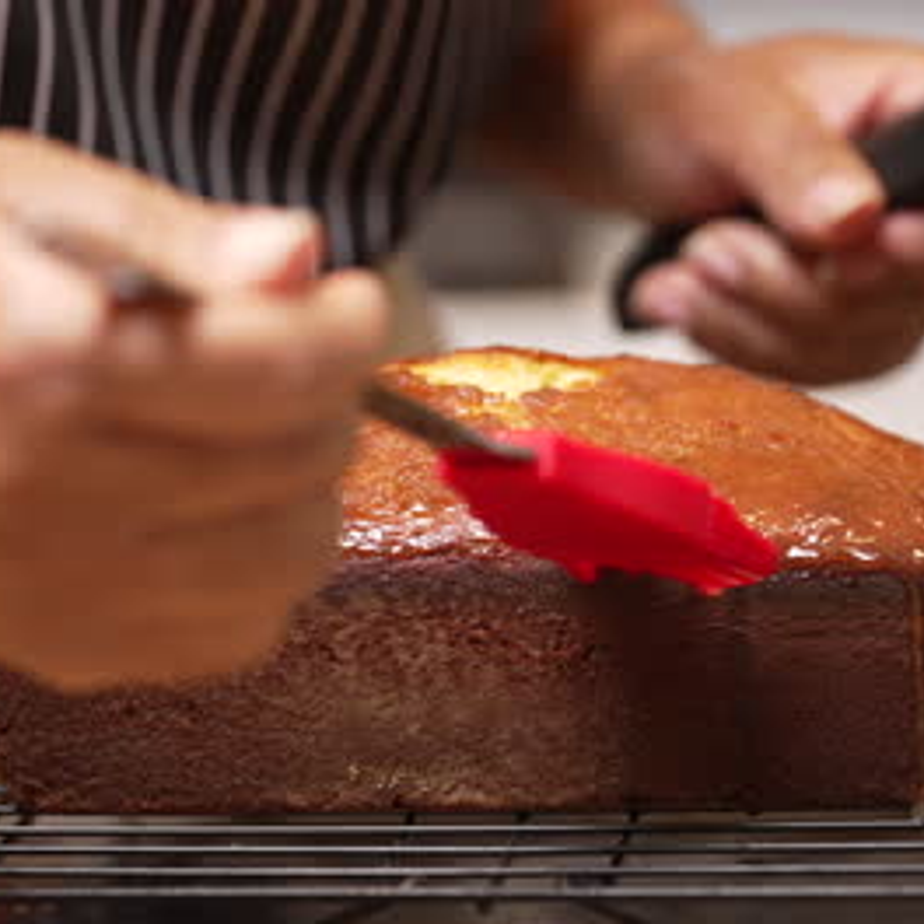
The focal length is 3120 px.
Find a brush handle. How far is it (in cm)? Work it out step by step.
Position in the image: (180, 299)
Edge pixels: (36, 236), (530, 460)
Apparent size = sqrt((530 - 36)**2 + (460 - 236)**2) = 542 px
Actual size ~ 8.0 cm
Depth = focal length * actual size / apparent size = 3120 * 8.0 / 542 = 46.1 cm
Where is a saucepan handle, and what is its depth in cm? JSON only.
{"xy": [901, 162], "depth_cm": 81.9}
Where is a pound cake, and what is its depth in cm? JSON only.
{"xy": [617, 645], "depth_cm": 63.6}
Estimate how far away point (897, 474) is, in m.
0.649
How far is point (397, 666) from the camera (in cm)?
64.1
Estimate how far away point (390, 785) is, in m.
0.646
